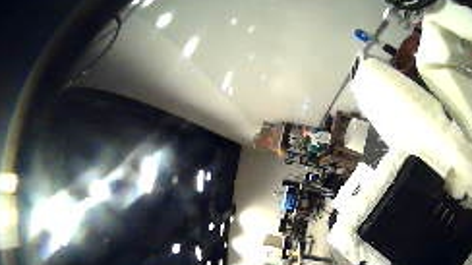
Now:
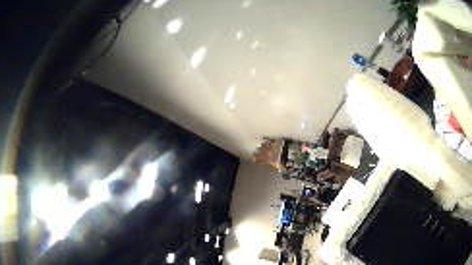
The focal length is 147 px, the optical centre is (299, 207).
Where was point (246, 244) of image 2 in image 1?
[250, 231]
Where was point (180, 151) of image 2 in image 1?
[180, 142]
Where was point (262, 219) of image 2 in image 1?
[264, 205]
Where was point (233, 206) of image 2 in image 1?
[235, 192]
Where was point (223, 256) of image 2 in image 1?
[228, 243]
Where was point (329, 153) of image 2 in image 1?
[332, 138]
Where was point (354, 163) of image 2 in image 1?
[359, 147]
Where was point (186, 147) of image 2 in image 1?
[186, 138]
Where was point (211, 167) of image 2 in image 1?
[212, 155]
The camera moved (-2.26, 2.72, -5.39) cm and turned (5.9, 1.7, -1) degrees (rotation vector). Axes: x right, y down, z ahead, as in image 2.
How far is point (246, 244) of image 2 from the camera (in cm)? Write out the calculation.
Same point in image 1: (250, 231)
Lens distortion: small
Without the rotation = (250, 231) rotated by (-5.9, -1.7, 1) degrees = (243, 246)
Disparity in x = 243 - 246 = -3 px, too small to triangulate
Depth by eye ≈ 589.6 cm
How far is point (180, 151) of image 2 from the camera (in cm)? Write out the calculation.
Same point in image 1: (180, 142)
Lens distortion: too large to triangulate
Depth by eye ≈ 283.7 cm
